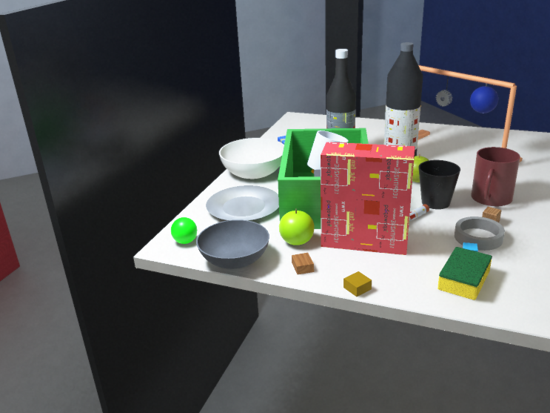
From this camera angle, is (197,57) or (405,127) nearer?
(405,127)

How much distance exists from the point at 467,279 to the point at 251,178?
640mm

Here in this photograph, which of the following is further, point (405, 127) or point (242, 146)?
point (242, 146)

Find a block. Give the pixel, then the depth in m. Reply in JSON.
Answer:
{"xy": [302, 263], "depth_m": 1.071}

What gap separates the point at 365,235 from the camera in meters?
1.11

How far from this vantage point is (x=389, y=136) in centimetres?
146.4

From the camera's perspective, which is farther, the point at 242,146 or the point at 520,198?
the point at 242,146

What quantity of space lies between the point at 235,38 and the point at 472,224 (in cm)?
104.8

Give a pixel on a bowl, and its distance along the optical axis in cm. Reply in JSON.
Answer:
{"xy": [233, 243], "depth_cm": 116.4}

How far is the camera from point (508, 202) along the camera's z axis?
127.5cm

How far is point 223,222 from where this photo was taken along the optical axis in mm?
1164

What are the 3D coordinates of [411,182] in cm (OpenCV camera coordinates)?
(25.3, -4.4, 103.8)

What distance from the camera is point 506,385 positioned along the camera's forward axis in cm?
203.4

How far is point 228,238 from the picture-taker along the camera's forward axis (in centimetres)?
116.6

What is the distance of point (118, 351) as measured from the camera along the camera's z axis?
1.45m

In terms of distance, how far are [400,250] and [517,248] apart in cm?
23.7

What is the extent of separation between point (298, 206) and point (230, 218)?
0.16 metres

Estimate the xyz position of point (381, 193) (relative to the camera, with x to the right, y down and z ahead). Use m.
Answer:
(0.203, -0.025, 1.063)

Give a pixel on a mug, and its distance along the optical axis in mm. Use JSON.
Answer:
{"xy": [495, 176], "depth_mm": 1240}

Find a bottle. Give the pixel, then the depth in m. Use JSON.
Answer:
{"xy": [403, 100], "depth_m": 1.400}

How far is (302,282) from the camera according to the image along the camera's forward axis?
1048mm
